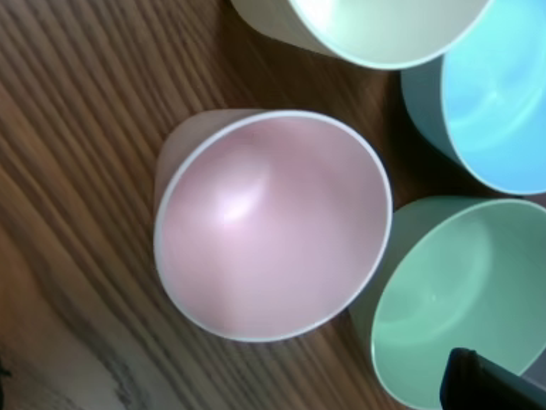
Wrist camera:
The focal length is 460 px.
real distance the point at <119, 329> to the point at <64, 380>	0.04 m
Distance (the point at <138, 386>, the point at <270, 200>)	0.12 m
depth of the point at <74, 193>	0.20 m
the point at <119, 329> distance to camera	0.23 m
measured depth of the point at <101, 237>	0.21 m
